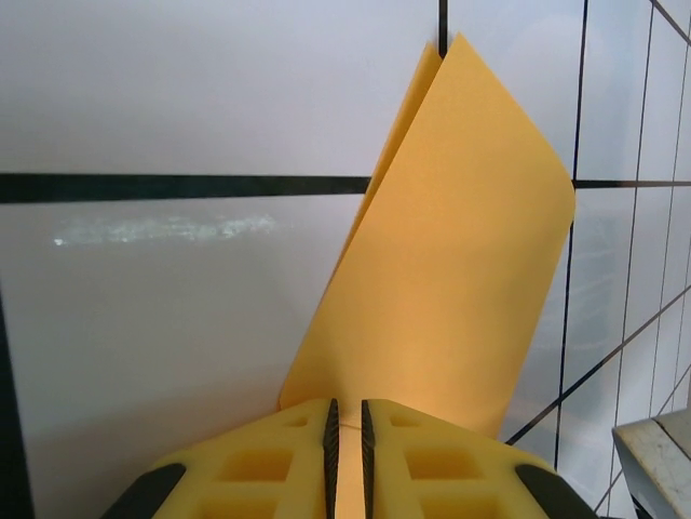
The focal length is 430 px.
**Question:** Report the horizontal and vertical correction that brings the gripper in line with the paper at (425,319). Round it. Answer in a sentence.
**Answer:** Adjust 2 centimeters to the right and 1 centimeter up.

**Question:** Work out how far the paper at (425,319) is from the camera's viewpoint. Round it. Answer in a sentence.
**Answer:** I'd say 12 centimeters.

